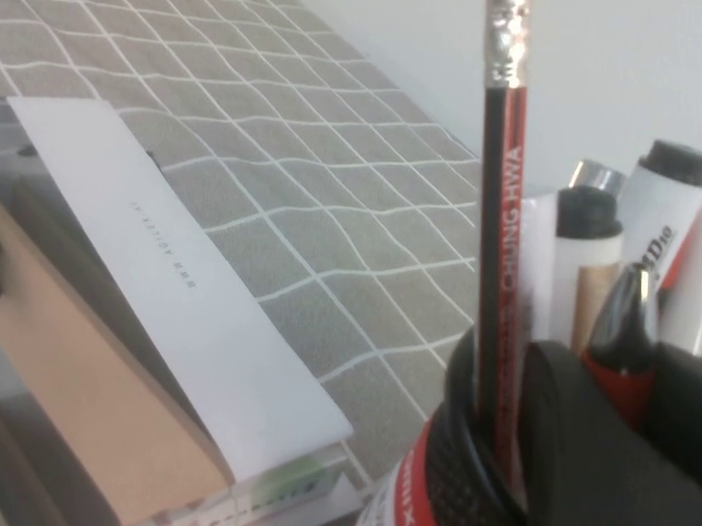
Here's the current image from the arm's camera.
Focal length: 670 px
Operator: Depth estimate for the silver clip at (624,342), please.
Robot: 10.6 cm.
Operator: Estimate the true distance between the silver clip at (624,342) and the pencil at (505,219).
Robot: Just about 2.7 cm.
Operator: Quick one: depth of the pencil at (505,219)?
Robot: I'd say 11.2 cm.
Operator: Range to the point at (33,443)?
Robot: Somewhere near 17.3 cm.
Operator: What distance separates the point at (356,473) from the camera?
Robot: I'd say 22.9 cm.
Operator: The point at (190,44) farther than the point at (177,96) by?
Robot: It's 6.9 cm deeper.
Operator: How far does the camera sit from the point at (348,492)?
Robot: It's about 22.1 cm away.
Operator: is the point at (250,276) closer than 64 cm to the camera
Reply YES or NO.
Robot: YES.
